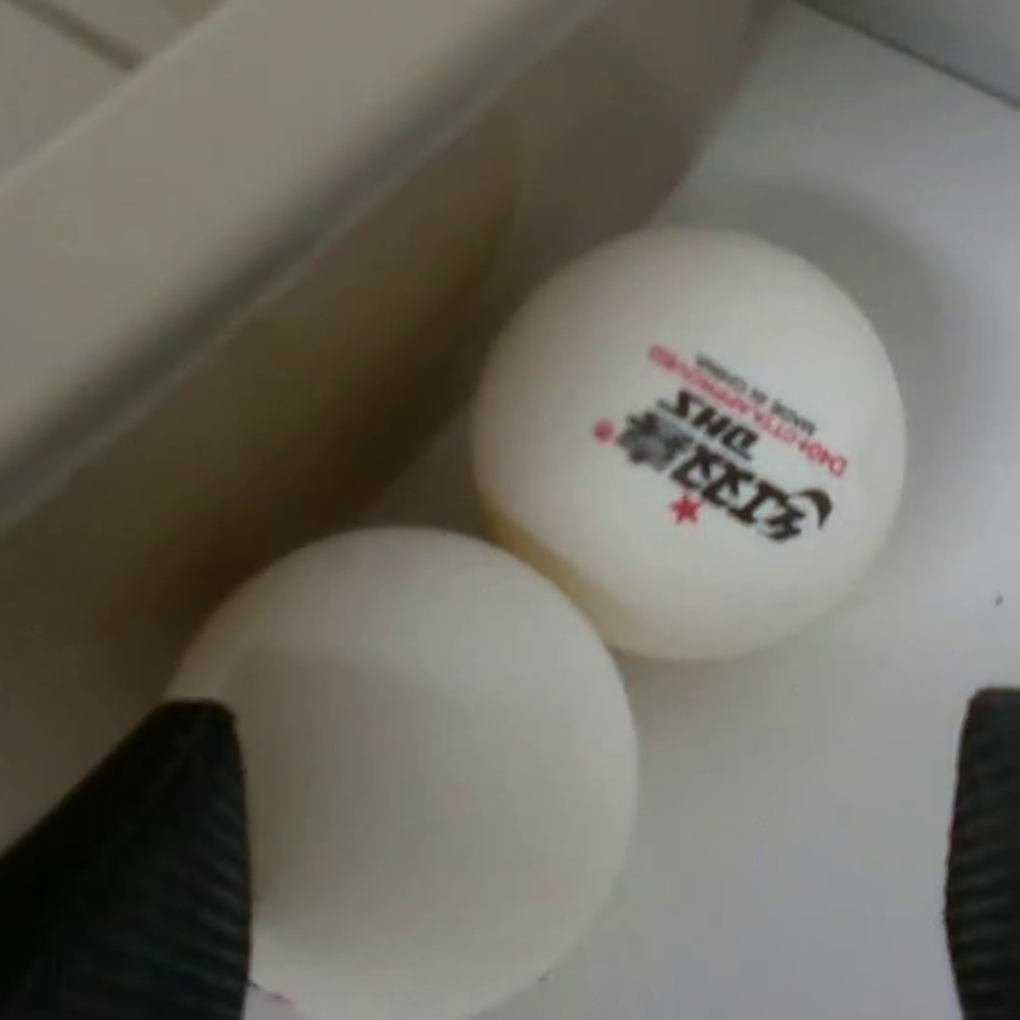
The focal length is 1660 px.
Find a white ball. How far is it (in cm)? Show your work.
Location: (688, 410)
Edge pixels: (539, 292), (852, 585)
Size in the image = √((852 - 539)² + (585 - 292)²) = 429 px
True size ≈ 3.6 cm
Depth = focal length · true size / size in the image = 1660 · 3.6 / 429 = 13.9 cm
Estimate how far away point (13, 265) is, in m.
0.077
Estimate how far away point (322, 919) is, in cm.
11.8
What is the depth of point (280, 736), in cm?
12.2
